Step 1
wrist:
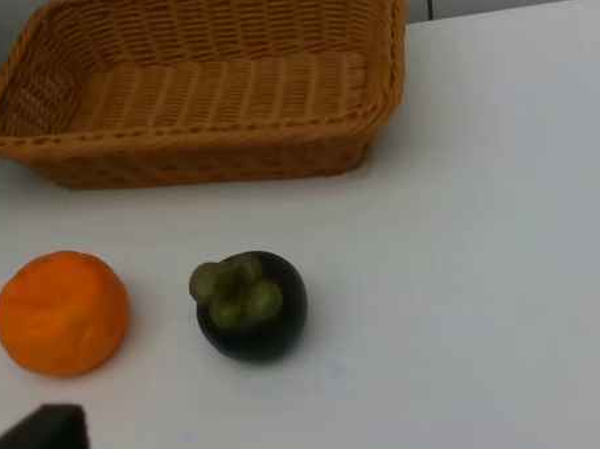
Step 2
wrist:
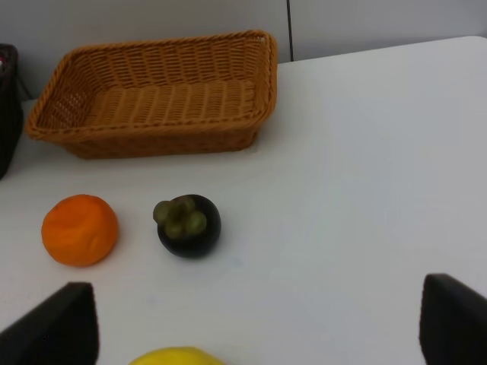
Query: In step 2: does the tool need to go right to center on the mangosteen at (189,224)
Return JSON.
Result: {"result": false}
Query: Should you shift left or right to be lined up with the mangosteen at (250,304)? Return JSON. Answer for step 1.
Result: {"result": "left"}
